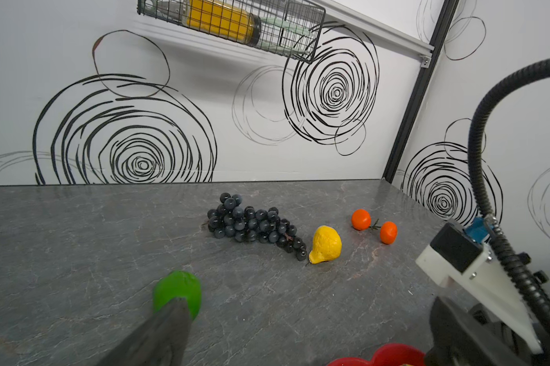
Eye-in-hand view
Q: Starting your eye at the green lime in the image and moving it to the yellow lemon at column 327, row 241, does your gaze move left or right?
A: right
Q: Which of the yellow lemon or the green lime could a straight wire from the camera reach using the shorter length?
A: the green lime
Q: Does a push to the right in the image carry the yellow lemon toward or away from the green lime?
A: away from
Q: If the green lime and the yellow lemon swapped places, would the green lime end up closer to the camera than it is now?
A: no
